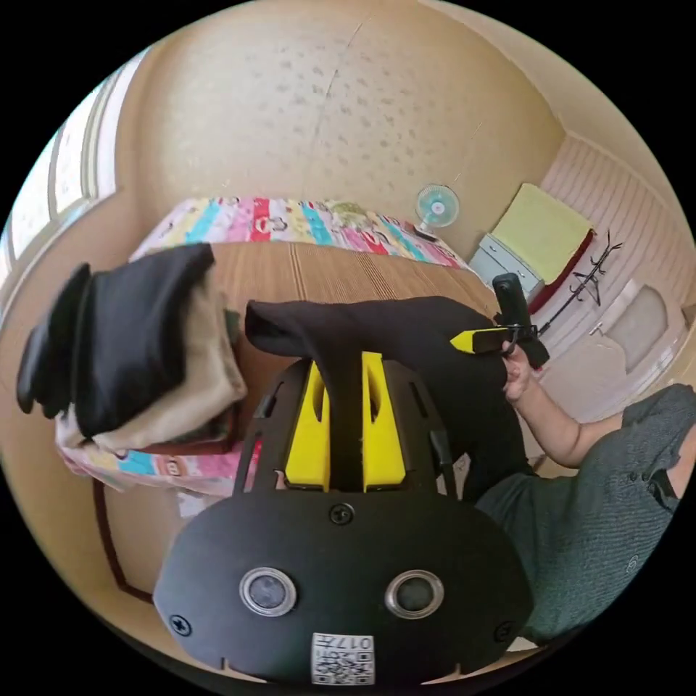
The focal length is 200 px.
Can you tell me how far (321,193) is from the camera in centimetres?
140.7

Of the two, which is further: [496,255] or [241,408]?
[496,255]

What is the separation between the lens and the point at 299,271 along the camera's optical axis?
2.545 feet

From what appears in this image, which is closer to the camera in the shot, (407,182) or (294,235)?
(294,235)

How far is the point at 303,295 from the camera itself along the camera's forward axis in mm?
689

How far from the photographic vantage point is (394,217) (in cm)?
175.2

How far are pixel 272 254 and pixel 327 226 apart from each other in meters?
0.586

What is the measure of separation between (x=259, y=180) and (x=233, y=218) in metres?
0.590

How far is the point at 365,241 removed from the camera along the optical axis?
46.96 inches

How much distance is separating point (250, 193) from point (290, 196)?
336 mm

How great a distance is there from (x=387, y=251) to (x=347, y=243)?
0.855 ft

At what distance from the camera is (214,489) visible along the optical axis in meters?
0.371

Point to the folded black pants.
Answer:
(406, 341)

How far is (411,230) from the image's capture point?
5.449 ft

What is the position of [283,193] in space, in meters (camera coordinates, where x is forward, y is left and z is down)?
(1.319, 0.547, -1.320)

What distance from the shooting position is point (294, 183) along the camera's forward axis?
1.272m

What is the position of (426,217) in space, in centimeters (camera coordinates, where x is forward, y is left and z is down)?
(154.5, -69.7, -124.7)
